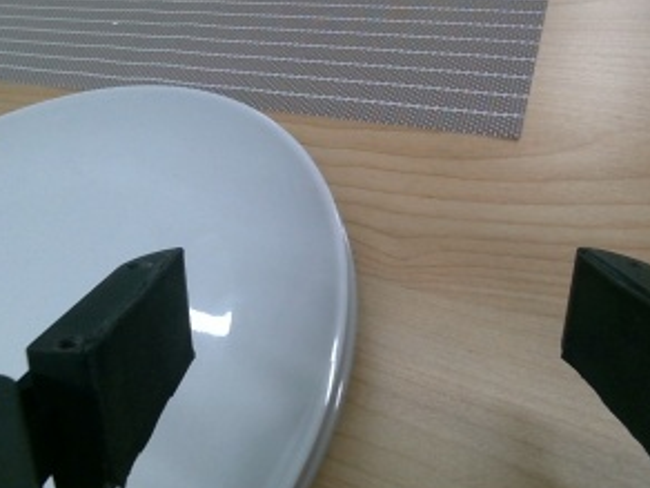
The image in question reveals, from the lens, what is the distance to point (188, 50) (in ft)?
0.865

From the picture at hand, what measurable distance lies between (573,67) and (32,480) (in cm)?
22.5

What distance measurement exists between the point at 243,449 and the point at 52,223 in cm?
11.9

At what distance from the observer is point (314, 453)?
0.116 m

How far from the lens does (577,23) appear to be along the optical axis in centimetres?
21.7

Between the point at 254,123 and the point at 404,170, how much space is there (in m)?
0.058

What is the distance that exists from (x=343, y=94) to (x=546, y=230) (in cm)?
10.8

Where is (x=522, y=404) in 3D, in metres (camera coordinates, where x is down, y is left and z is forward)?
(0.043, -0.053, 0.128)

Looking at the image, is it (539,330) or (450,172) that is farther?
(450,172)

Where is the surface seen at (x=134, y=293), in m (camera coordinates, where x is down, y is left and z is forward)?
(0.008, 0.030, 0.078)

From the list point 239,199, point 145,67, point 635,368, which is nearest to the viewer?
point 635,368

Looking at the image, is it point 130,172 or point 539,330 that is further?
point 130,172

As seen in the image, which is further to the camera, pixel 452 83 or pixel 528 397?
pixel 452 83

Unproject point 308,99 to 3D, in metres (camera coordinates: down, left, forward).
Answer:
(-0.066, 0.007, 0.219)

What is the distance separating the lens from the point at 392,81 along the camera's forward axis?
0.216 meters

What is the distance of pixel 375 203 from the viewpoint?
17.8 cm

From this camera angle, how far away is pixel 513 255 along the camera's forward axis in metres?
0.154

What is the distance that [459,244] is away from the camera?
16.1 centimetres

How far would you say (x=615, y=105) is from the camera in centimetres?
18.4

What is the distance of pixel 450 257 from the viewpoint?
0.158 metres

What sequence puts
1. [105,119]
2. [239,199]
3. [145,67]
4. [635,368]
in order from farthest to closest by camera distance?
[145,67]
[105,119]
[239,199]
[635,368]

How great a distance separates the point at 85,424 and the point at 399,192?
0.135 m

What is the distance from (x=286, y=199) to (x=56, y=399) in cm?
10.0
